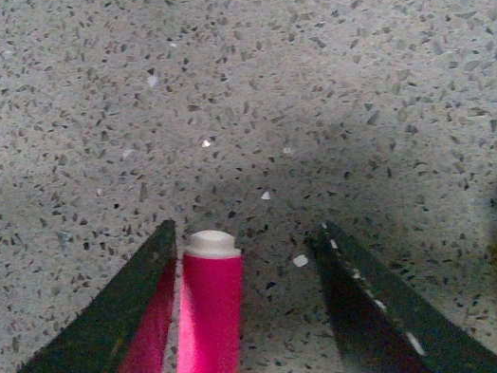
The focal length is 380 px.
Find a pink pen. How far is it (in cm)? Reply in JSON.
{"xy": [212, 263], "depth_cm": 9.4}
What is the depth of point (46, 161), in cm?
11.8
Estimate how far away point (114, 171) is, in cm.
11.4
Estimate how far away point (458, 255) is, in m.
0.096
